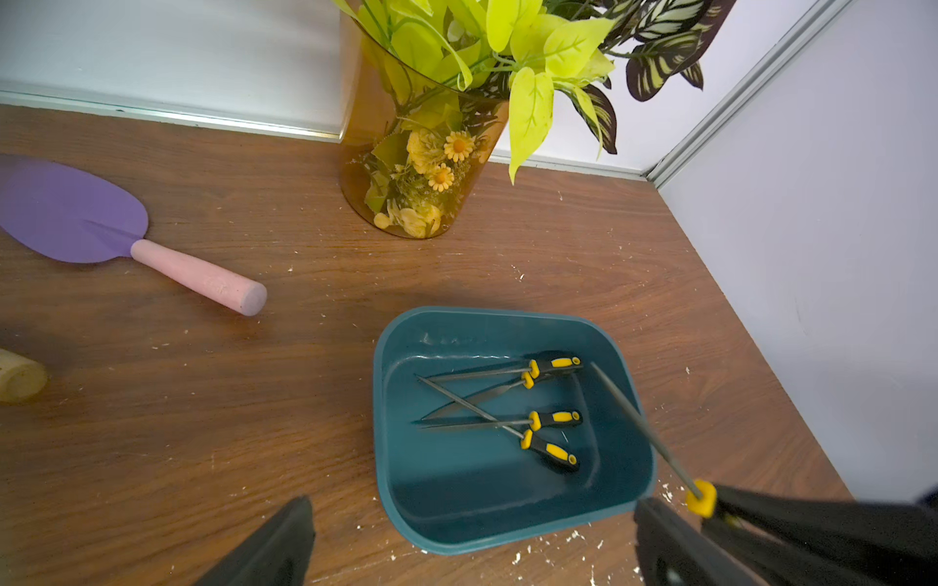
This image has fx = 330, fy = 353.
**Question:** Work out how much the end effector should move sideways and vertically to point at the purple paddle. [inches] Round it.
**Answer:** left 12, up 2

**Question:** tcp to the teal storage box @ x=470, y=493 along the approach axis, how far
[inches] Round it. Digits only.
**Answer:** 5

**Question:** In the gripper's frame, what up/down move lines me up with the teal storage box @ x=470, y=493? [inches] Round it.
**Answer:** down 6

